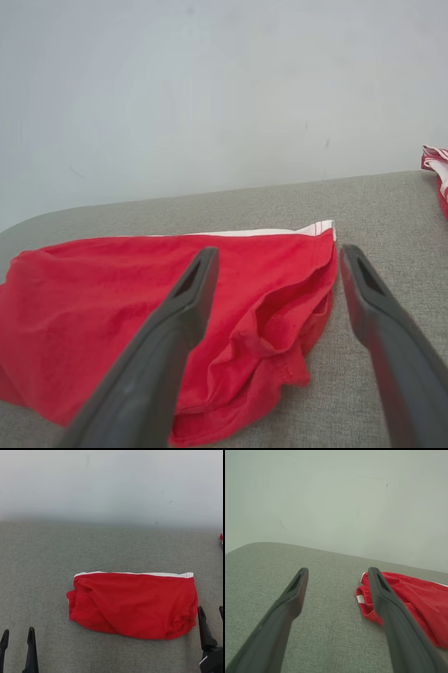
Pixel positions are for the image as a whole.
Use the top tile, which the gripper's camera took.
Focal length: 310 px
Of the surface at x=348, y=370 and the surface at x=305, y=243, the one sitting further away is the surface at x=305, y=243.
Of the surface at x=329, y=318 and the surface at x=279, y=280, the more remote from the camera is the surface at x=279, y=280.
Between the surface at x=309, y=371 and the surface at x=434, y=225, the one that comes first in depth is the surface at x=309, y=371.
